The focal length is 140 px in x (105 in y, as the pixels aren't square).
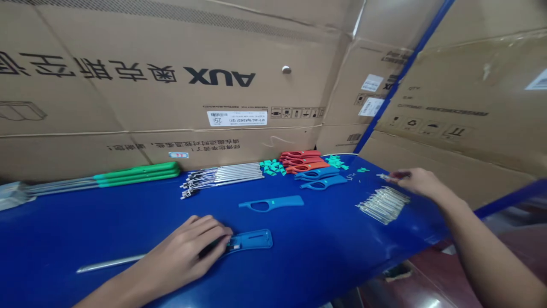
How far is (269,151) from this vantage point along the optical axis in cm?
46.7

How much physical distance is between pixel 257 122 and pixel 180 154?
0.804ft

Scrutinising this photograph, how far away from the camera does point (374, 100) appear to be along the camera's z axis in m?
0.461

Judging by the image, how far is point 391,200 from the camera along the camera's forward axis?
0.355m

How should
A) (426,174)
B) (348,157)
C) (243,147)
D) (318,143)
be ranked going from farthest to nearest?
(348,157), (318,143), (243,147), (426,174)

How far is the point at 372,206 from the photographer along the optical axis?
333 millimetres

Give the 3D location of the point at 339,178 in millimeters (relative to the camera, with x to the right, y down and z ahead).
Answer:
(188, 100, 421)

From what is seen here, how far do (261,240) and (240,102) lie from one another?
0.376m

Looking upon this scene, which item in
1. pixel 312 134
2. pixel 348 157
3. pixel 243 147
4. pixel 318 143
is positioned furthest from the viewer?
pixel 348 157

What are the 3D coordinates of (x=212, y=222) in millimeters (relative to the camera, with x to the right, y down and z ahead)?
(-106, 147, 222)

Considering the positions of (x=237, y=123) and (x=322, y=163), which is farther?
(x=322, y=163)

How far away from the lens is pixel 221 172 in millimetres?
413

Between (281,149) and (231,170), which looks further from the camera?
(281,149)

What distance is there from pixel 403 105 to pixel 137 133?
2.389 feet

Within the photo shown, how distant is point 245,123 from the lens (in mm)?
363

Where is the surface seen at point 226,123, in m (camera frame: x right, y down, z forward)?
(-0.131, -0.102, 0.350)

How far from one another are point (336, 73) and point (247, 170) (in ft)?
1.409

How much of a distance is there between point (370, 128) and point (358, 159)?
7.63 inches

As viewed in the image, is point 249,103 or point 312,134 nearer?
point 249,103

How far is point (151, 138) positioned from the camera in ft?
1.093

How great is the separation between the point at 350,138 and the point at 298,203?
421 millimetres

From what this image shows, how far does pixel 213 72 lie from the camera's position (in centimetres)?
27.1

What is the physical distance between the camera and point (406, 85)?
0.403m
